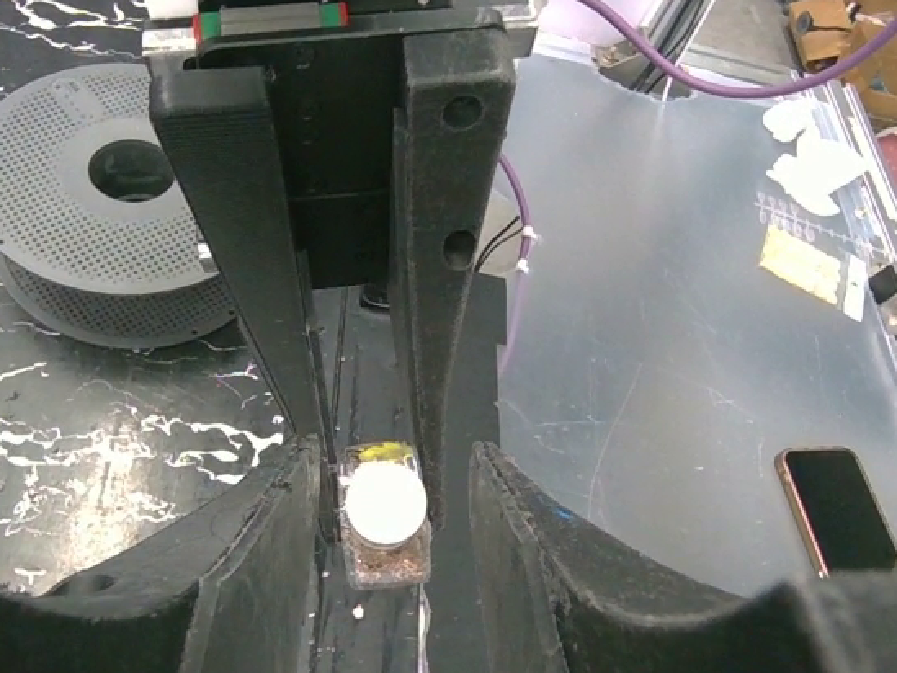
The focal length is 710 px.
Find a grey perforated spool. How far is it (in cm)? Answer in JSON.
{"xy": [74, 196], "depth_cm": 43.9}
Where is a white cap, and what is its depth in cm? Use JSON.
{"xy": [386, 495], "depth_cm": 13.4}
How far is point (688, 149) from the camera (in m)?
0.72
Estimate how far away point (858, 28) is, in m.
2.27
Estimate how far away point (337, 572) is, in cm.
43.7
